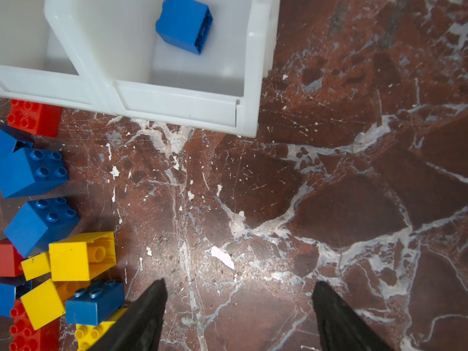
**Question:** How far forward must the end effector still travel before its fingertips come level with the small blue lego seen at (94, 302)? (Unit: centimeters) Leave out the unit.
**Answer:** 4.6

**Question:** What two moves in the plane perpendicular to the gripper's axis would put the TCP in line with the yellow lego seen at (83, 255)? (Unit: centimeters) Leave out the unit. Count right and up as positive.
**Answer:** -13.1, -4.6

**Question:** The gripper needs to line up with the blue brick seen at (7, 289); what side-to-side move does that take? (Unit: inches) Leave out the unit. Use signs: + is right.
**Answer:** -9.3

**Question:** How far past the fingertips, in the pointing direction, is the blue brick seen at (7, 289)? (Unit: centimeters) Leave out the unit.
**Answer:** 7.4

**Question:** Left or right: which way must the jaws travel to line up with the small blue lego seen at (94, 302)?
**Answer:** left

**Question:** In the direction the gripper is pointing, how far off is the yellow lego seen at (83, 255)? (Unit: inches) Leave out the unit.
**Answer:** 2.5

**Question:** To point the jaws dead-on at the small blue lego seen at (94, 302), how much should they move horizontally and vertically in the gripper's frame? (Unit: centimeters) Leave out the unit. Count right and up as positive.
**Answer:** -12.1, -8.0

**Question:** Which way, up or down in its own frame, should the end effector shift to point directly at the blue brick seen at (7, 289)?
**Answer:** down

